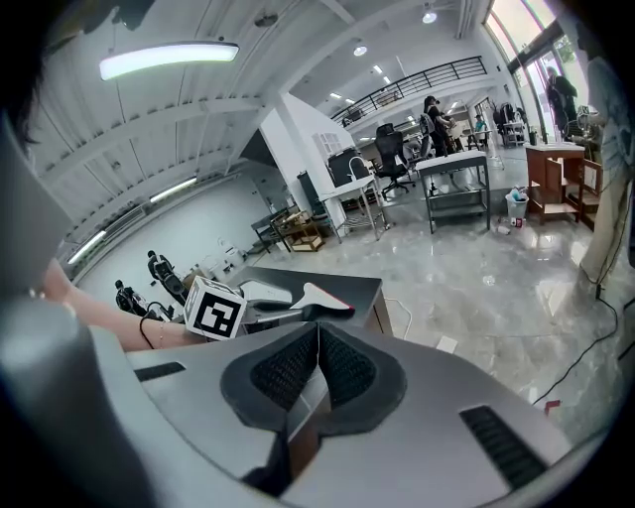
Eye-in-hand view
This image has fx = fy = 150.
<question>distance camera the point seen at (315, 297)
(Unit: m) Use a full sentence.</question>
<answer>Judging by eye, the point seen at (315, 297) is 0.31 meters from the camera.</answer>
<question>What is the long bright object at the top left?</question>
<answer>A ceiling light</answer>
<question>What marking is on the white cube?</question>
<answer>A black-and-white square fiducial pattern</answer>
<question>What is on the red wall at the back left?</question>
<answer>The wall at the back left is white, not red.</answer>
